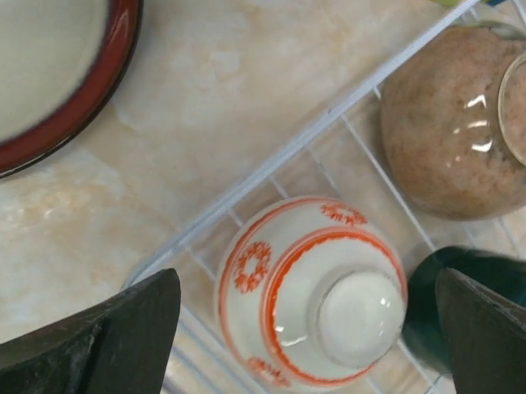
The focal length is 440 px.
From the gripper's fingertips, which is farther away: the small orange-and-white bowl at pixel 311,291 or the dark green mug?
[A] the small orange-and-white bowl [B] the dark green mug

B

Relative to the photo, should the brown bowl at pixel 478,121 be pushed down or up so it arrives at the dark green mug?
[A] up [B] down

B

The brown bowl at pixel 478,121 right or left of gripper?
[A] left [B] right

B

